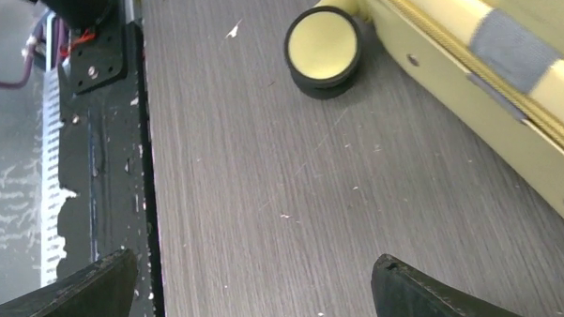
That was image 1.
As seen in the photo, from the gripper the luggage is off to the right.
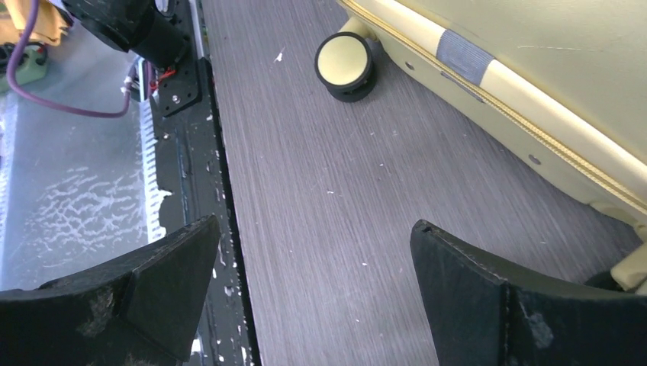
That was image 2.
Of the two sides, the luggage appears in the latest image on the right.
